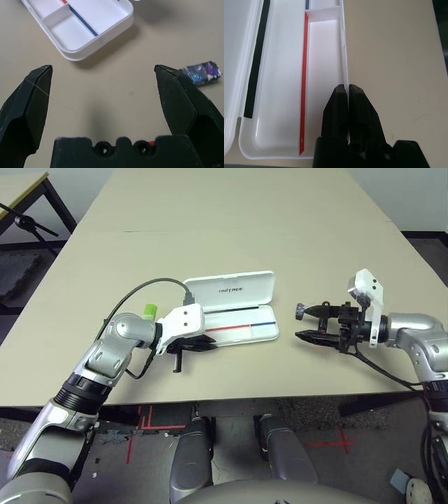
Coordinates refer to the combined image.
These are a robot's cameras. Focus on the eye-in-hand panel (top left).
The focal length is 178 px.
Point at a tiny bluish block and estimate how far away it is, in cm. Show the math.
Location: (203, 72)
Endpoints: (198, 64), (205, 83)
Size in pixels = sqrt((205 - 198)**2 + (83 - 64)**2) = 20 px
Real size ~ 1.7 cm
Depth = focal length * real size / size in pixels = 178 * 1.7 / 20 = 15.1 cm
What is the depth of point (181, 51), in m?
0.162
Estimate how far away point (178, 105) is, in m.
0.088
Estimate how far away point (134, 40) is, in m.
0.179
